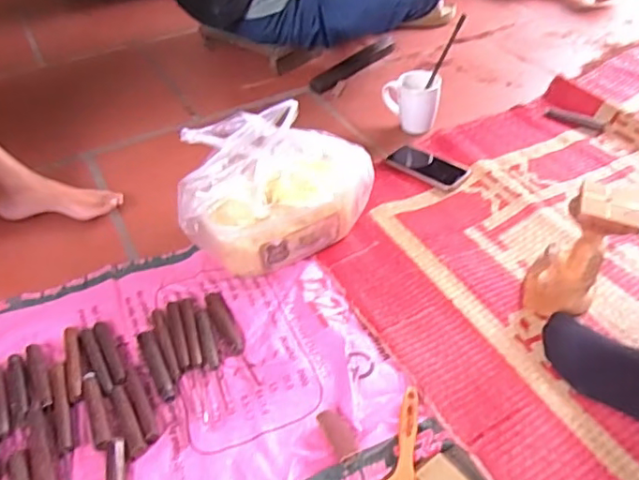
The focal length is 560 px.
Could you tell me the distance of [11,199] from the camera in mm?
986

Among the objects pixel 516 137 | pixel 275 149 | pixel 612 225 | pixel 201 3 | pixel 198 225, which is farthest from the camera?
pixel 201 3

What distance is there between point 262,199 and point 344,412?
13.06 inches

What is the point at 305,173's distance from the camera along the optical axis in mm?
855

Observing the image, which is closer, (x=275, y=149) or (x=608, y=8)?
(x=275, y=149)

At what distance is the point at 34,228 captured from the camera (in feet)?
3.33

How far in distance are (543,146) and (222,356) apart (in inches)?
28.98

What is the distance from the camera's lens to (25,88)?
4.218 feet

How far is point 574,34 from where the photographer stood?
147.1 cm

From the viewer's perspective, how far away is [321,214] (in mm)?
847

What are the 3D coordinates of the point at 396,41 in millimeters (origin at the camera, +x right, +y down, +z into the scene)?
(204, -522, 1485)

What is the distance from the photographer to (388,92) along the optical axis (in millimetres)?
1156

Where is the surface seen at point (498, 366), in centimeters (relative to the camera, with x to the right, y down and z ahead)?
(22.8, 16.0, 71.8)

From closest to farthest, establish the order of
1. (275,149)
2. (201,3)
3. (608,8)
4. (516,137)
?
(275,149) < (516,137) < (201,3) < (608,8)

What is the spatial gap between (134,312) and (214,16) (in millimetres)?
790

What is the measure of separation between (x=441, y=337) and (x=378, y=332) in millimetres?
85

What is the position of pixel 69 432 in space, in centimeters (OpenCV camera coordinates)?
(-29.7, 22.9, 67.0)

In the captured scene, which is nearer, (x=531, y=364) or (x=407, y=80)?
(x=531, y=364)

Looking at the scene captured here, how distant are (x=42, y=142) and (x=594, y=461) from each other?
3.682 feet

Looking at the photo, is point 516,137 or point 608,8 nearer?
point 516,137

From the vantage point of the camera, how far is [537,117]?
1.15 meters

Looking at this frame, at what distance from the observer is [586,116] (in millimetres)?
1135

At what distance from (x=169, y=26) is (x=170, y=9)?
102 millimetres
